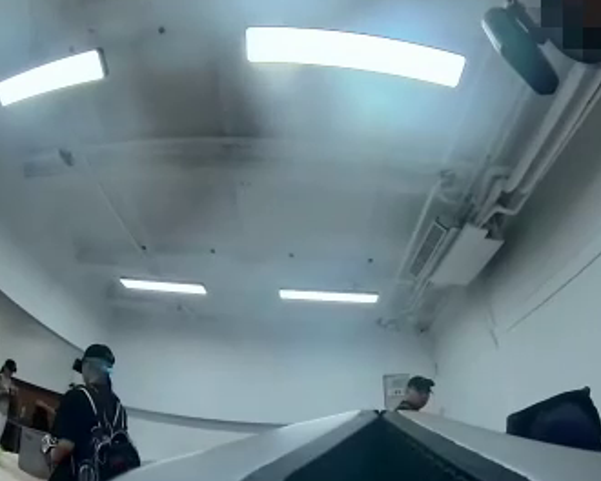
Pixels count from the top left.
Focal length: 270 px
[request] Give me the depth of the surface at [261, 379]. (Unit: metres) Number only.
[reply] 4.16
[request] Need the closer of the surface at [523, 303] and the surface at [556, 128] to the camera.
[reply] surface at [556, 128]
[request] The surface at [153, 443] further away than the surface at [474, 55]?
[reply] yes
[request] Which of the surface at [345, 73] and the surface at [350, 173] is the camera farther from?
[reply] surface at [350, 173]
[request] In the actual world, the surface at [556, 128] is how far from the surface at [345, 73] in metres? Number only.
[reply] 1.68
